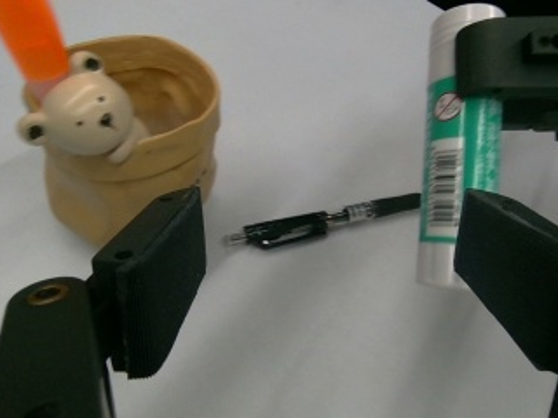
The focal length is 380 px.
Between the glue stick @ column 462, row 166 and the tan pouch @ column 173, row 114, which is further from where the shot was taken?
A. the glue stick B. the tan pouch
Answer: B. the tan pouch
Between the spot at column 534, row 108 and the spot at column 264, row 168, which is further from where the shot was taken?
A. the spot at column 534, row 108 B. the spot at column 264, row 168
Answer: B. the spot at column 264, row 168
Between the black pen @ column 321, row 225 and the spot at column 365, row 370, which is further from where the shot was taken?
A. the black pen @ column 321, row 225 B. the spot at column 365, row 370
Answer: A. the black pen @ column 321, row 225
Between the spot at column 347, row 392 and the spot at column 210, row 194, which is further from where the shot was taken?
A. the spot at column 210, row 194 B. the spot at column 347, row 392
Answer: A. the spot at column 210, row 194
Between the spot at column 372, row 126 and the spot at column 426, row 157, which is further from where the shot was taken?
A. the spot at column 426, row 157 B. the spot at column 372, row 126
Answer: B. the spot at column 372, row 126
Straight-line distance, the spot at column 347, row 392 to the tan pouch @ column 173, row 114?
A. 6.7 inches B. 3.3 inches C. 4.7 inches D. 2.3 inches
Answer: A. 6.7 inches
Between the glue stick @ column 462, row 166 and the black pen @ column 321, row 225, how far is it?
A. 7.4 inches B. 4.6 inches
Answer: B. 4.6 inches
